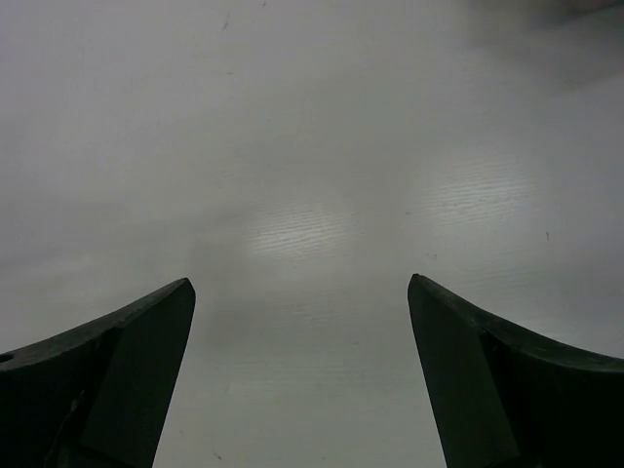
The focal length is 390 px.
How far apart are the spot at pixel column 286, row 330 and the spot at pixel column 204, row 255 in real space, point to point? Taking depth into account, the spot at pixel column 286, row 330 and the spot at pixel column 204, row 255 are 11.2 centimeters apart.
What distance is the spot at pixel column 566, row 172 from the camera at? The distance between the lens and the spot at pixel column 566, row 172 is 30.9 centimeters.
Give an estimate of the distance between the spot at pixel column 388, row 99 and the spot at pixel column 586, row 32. The segment joining the spot at pixel column 388, row 99 and the spot at pixel column 586, row 32 has a length of 16.2 centimeters.
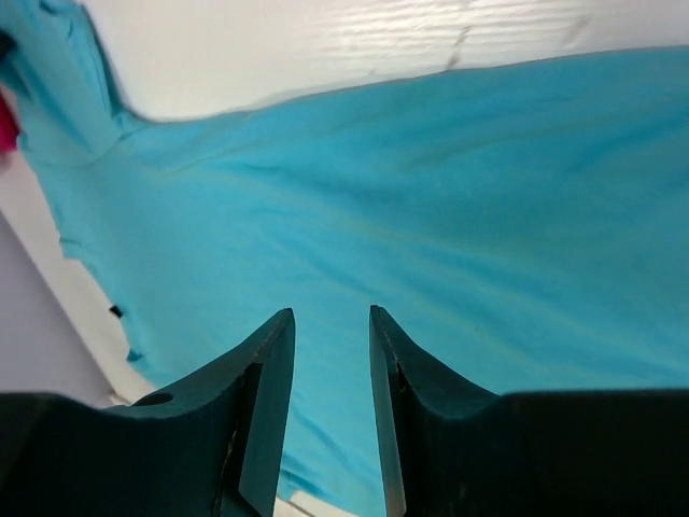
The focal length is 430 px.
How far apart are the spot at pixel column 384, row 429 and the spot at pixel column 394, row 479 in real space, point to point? Taking depth into account, the spot at pixel column 384, row 429 and the spot at pixel column 394, row 479 are 1.8 centimeters apart.
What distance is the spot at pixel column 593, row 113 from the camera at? The distance between the lens and the spot at pixel column 593, row 113 is 15.0 centimeters.
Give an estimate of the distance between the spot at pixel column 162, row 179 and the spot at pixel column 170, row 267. The segment joining the spot at pixel column 162, row 179 and the spot at pixel column 170, row 267 has a length of 9.6 centimeters.
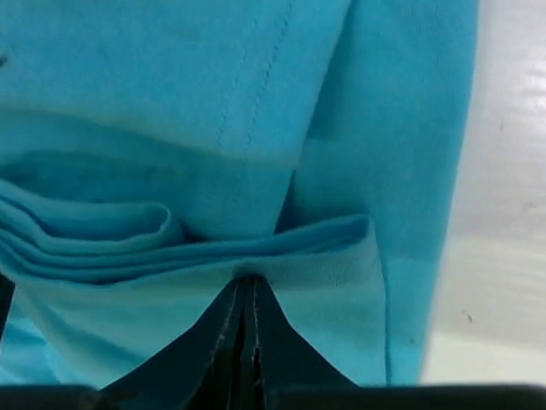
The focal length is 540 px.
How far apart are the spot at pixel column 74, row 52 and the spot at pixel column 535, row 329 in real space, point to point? Taking depth into account, the spot at pixel column 74, row 52 and the spot at pixel column 535, row 329 are 16.0 centimeters apart.
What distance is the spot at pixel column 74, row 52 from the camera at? The distance between the lens and the spot at pixel column 74, row 52 is 13.7 centimeters.
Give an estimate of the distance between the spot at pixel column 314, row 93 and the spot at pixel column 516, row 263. The segment joining the spot at pixel column 314, row 93 and the spot at pixel column 516, row 263 has a length of 8.2 centimeters.
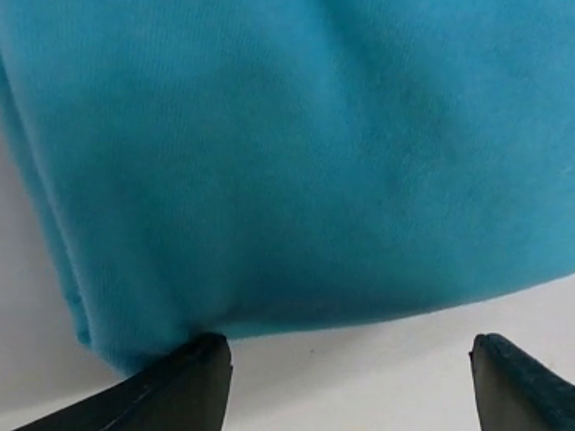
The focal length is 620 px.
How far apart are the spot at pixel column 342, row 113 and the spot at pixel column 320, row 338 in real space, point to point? Taking depth into account, the spot at pixel column 342, row 113 and the spot at pixel column 320, row 338 are 7.5 centimeters apart.
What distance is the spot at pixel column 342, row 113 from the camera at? The distance between the lens and the spot at pixel column 342, row 113 is 10.7 centimeters.
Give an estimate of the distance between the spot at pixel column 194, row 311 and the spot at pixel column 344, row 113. The segment joining the spot at pixel column 194, row 311 and the spot at pixel column 344, row 113 has a length of 5.2 centimeters.
